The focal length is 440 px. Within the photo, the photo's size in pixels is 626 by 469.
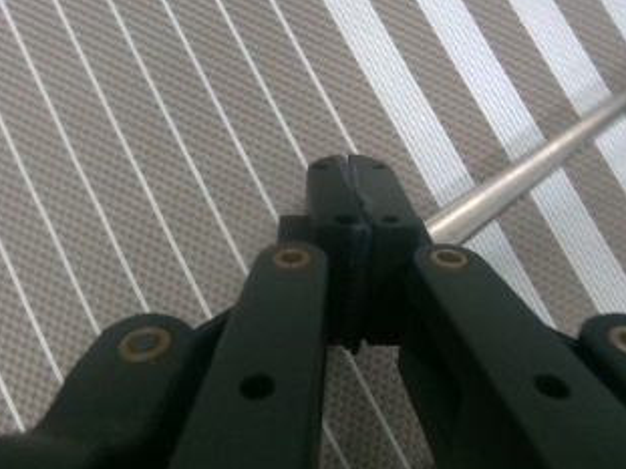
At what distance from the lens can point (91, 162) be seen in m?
0.11

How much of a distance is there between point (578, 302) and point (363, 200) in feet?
0.21

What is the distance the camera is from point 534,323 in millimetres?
64

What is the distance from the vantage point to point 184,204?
0.11 metres

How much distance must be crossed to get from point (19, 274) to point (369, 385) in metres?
0.09

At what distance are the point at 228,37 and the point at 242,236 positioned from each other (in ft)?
0.17

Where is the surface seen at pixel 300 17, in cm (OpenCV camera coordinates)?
(-0.3, -5.7, 11.4)

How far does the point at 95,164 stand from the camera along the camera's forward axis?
0.11m

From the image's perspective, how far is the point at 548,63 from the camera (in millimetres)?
115

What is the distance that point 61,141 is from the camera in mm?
109

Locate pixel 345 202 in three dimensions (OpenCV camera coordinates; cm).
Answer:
(0.7, -0.7, 8.9)

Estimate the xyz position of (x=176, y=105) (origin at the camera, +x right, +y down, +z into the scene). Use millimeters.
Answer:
(-35, -33, 111)

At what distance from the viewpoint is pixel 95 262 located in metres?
0.11

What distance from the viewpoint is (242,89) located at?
0.11 meters

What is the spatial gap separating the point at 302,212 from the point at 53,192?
62mm

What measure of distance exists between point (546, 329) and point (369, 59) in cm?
8.1

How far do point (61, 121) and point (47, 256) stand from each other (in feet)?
0.11

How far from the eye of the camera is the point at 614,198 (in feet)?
0.36
